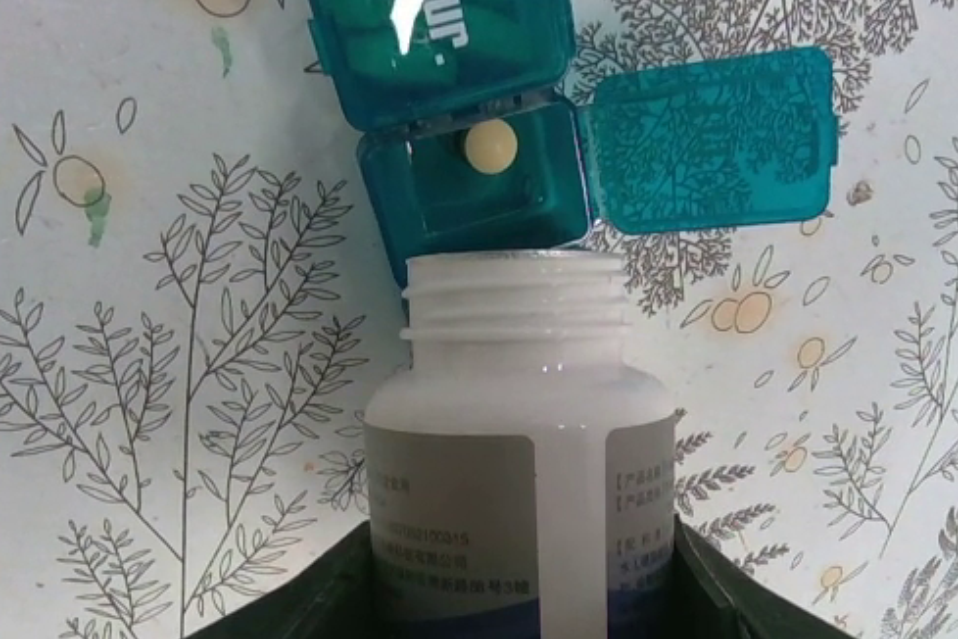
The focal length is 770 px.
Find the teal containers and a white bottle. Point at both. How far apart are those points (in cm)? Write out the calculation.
Teal containers: pixel (437, 36), depth: about 11.8 cm
White bottle: pixel (516, 408), depth: about 10.4 cm
Difference across the image: about 5.9 cm
Depth difference = 11.8 - 10.4 = 1.4 cm
Total distance = sqrt(difference across the image^2 + depth difference^2) = sqrt(5.9^2 + 1.4^2) = 6.1 cm
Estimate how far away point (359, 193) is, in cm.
14.8
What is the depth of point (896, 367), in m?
0.214
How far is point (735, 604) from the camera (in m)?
0.099
